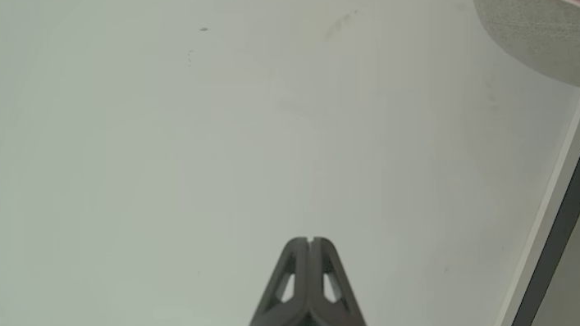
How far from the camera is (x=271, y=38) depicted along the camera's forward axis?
54.1cm

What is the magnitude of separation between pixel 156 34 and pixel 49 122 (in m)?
0.20

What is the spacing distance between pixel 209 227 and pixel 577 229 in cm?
61.2

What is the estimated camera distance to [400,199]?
1.977ft

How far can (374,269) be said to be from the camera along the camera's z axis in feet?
2.09

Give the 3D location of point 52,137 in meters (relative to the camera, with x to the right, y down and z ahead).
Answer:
(-0.330, -0.034, 0.581)

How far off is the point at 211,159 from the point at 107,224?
196 mm

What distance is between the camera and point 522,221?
614 mm

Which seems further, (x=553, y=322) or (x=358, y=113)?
(x=553, y=322)

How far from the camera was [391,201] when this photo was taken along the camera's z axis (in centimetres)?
60.4

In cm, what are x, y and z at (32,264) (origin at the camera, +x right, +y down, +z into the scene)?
(-41.4, 16.2, 63.9)

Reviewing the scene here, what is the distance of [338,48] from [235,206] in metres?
0.27

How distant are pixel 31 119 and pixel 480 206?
2.176 ft

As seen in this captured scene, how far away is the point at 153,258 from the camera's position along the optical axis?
0.63 metres

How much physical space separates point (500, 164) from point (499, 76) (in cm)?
12.8

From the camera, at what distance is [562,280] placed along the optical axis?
2.115 ft

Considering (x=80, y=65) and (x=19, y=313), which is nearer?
(x=80, y=65)

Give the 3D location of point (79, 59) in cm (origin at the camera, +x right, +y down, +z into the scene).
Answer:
(-27.1, -13.1, 55.1)

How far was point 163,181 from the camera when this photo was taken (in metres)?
0.60

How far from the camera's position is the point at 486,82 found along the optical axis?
0.55m
